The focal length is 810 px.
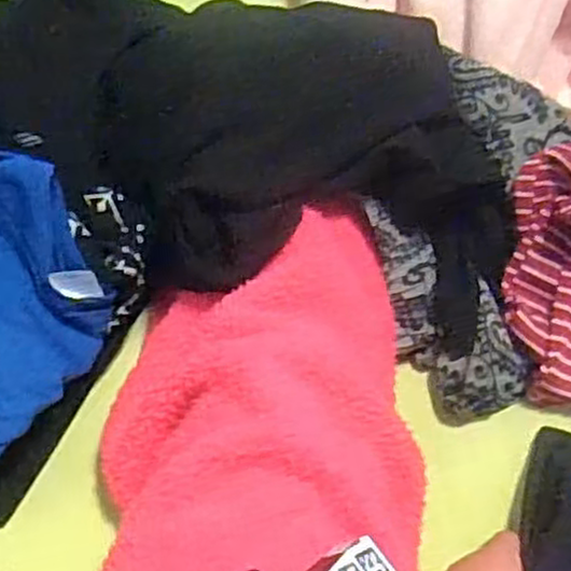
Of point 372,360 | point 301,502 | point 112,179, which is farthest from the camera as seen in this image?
point 112,179

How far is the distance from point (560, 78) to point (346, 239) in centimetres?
21.6

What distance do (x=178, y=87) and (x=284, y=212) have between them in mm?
145

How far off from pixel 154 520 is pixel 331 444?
0.099m

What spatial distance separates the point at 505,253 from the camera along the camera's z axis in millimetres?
556

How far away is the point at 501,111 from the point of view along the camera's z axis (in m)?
0.564

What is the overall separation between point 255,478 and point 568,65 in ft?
1.285

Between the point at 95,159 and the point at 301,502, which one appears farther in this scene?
the point at 95,159

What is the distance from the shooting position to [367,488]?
443 mm

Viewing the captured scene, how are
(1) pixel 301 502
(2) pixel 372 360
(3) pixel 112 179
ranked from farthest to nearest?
(3) pixel 112 179, (2) pixel 372 360, (1) pixel 301 502

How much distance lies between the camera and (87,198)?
560 mm

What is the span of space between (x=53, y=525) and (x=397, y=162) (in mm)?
324

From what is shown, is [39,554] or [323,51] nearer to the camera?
[39,554]

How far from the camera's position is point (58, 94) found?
604mm

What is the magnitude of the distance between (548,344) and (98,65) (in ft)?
1.288

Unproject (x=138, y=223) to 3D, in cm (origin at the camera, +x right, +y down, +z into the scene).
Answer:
(-10.0, -4.2, 55.2)

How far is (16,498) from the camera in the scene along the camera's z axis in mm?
534

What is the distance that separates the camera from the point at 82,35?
2.144ft

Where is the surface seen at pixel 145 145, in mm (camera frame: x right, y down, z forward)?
(-98, -99, 572)

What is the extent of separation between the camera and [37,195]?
0.515 meters

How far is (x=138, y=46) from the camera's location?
0.620 m

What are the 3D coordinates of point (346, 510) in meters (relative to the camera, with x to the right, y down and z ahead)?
(0.032, 0.118, 0.427)
